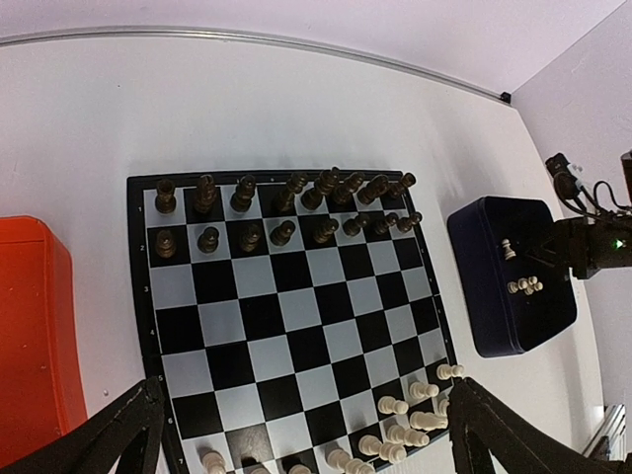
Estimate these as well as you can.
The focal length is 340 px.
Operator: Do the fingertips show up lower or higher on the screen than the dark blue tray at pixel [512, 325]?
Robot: In the photo, the fingertips appear lower than the dark blue tray at pixel [512, 325].
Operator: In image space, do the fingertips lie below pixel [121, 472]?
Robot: No.
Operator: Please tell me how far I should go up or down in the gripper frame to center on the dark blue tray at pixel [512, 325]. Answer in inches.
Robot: The gripper should go 5in down.
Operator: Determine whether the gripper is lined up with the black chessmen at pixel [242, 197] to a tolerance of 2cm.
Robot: no
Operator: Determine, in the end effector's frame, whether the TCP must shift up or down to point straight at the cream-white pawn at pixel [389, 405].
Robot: Shift down.
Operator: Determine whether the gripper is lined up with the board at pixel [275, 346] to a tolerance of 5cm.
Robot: no
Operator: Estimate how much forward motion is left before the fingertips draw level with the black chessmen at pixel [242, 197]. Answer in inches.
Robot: It's 7in.
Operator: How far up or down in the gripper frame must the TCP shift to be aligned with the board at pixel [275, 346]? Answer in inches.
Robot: Go 4in down.
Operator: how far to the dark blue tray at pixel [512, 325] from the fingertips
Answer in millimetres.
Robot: It's 295mm.
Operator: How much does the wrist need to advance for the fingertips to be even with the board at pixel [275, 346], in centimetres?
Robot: 12cm.
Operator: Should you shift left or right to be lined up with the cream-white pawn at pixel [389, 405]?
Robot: I'm going with right.
